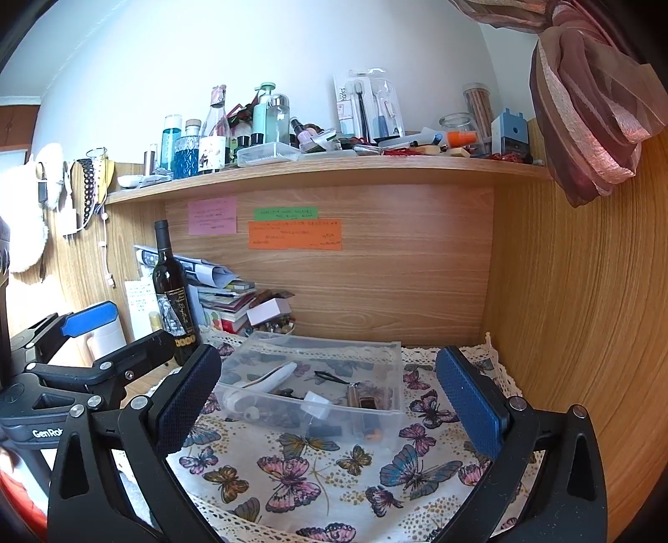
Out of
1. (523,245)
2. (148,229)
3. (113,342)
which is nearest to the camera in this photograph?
(523,245)

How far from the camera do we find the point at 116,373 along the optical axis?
82mm

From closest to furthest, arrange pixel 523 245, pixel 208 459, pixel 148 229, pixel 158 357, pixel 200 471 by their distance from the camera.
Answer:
1. pixel 158 357
2. pixel 200 471
3. pixel 208 459
4. pixel 523 245
5. pixel 148 229

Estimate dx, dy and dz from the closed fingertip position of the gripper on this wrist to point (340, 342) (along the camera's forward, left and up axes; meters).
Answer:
(0.281, -0.021, -0.069)

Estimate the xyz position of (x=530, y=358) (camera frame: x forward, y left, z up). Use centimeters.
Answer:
(27.3, -29.3, -11.8)

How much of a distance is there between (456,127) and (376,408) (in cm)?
45.4

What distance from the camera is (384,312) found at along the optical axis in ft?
1.754

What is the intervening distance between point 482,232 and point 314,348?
0.404 meters

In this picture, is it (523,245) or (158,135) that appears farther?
(158,135)

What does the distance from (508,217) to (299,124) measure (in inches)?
15.82

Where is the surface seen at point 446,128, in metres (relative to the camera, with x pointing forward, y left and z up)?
(0.331, -0.190, 0.237)

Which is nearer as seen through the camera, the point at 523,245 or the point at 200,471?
the point at 200,471

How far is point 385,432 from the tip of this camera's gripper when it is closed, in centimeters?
21.1

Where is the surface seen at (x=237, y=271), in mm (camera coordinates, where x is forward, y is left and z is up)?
(581, 212, 13)

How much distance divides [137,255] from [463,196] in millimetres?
698

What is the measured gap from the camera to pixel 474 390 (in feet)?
0.237

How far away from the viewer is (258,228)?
0.542m

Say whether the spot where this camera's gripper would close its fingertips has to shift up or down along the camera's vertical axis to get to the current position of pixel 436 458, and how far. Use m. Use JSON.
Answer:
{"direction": "down", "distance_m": 0.187}

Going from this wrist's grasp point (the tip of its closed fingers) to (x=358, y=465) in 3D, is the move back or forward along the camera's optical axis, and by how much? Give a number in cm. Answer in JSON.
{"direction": "forward", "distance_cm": 11.9}

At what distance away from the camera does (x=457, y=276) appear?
481 mm

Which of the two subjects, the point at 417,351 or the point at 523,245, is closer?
the point at 523,245

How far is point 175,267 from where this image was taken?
0.420m

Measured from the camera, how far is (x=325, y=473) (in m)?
0.237

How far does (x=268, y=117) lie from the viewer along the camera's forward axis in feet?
1.262

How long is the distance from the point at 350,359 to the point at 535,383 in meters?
0.335

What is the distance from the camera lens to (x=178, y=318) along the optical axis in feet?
1.387

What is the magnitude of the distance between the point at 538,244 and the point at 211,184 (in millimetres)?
469
